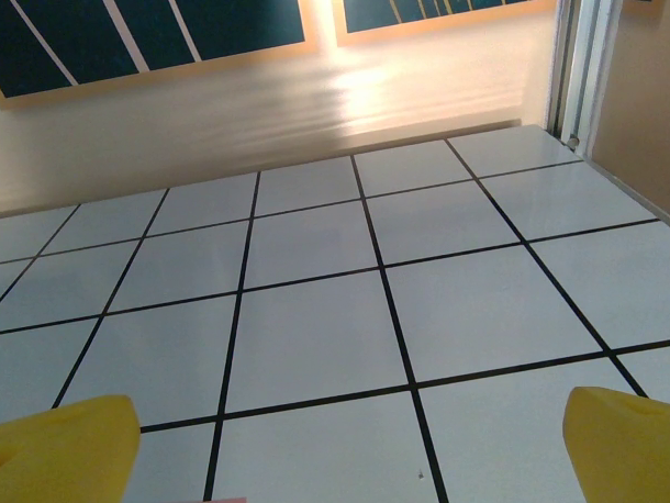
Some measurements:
What's the camera's distance to point column 115, row 147? [cm] Digits only.
47.0

How far is point column 115, row 147 located from point column 306, row 477? [cm] Digits only.
41.8

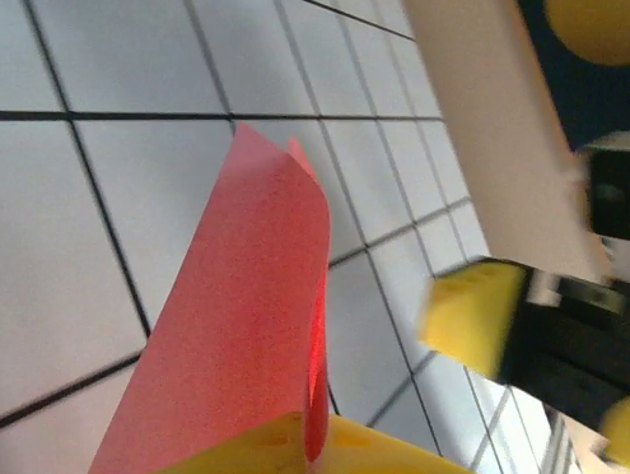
What's the camera's distance to point column 203, row 19? [cm] Digits only.
29.0

How far is point column 110, row 367 located from point column 19, row 140? [cm] Digits only.
8.9

